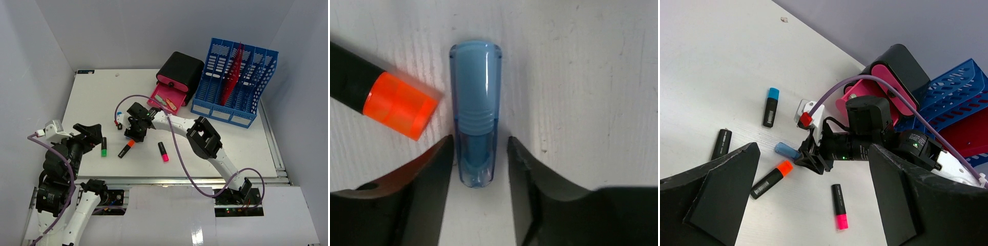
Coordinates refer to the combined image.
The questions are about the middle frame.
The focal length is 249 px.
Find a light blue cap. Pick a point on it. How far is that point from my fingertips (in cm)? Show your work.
Where the fingertips would meet: at (480, 141), depth ≈ 14.9 cm
Light blue cap: at (475, 97), depth ≈ 12.5 cm
Ahead = object depth - fingertip depth = 12.5 - 14.9 = -2.4 cm
Right of the fingertips ≈ -0.1 cm
Down from the fingertips ≈ -2.5 cm
Distance = √(ahead² + right² + down²) = √((-2.4)² + (-0.1)² + (-2.5)²) = 3.5 cm
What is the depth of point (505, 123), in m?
0.145
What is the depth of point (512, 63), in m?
0.135
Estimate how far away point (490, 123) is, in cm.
13.2
